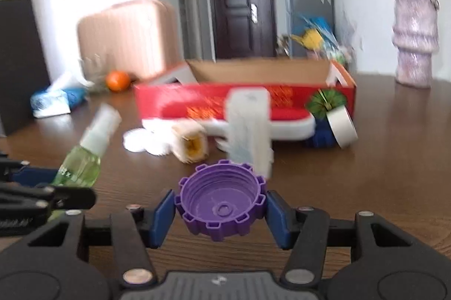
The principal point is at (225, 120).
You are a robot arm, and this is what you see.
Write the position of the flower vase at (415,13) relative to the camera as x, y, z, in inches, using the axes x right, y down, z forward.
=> 18.6, -11.2, 19.6
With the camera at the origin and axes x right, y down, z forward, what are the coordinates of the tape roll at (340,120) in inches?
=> 5.6, -0.5, 12.0
